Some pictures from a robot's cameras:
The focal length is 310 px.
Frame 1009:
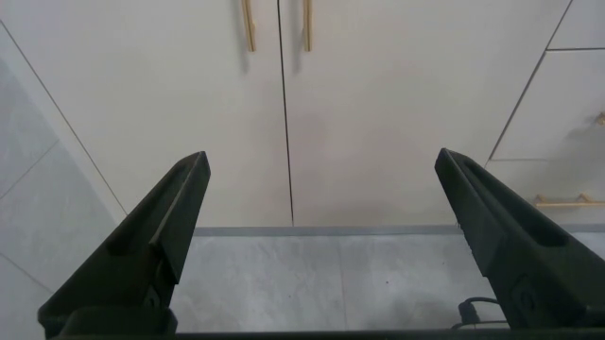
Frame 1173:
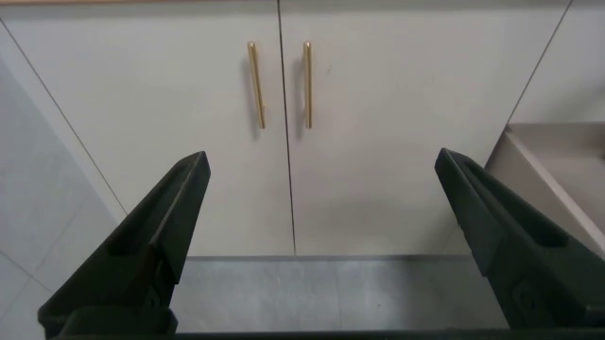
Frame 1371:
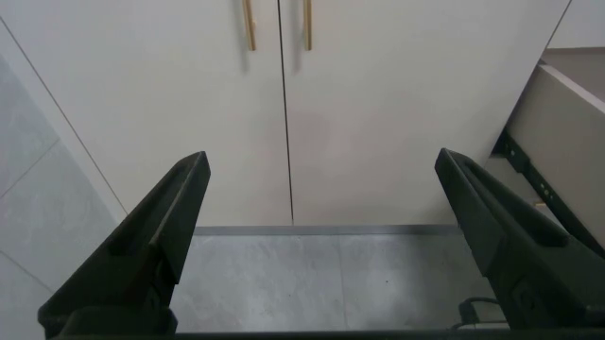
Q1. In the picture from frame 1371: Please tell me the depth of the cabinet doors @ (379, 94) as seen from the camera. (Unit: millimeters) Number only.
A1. 523

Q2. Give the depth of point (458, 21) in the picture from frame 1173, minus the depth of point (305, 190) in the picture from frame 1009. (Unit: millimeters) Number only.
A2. -244

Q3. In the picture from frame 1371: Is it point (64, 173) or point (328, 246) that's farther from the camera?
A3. point (328, 246)

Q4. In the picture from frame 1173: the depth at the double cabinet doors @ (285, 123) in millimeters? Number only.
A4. 561

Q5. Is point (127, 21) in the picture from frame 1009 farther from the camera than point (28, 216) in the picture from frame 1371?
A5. No.

